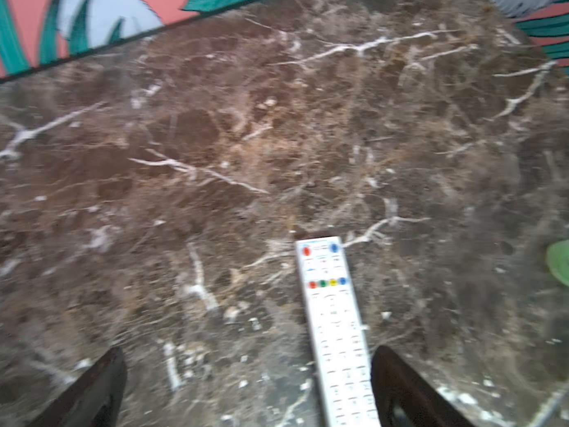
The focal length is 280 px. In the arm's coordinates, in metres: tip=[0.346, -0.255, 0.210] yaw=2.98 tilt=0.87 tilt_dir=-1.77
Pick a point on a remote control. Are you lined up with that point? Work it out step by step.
Remote control: pixel (333, 336)
Where the gripper would land if lowered straight down: (233, 341)
Error right in the image ≈ 0.096 m
Error up in the image ≈ 0.004 m
Image right, in the arm's axes = (cos(yaw), sin(yaw)) = (cos(2.98), sin(2.98)) = (-0.987, 0.161)
Image up, in the arm's axes = (-sin(yaw), cos(yaw)) = (-0.161, -0.987)
Move = error right × image right + error up × image up = 0.096 × (-0.987, 0.161) + 0.004 × (-0.161, -0.987) = (-0.095, 0.012) m
Goal = tip + move = (0.346, -0.255) + (-0.095, 0.012) = (0.251, -0.243) m
Distance to move = √((-0.095)² + 0.012²) = 0.096 m
Lined up (within 0.02 m)? 0.096 ≥ 0.02, so no
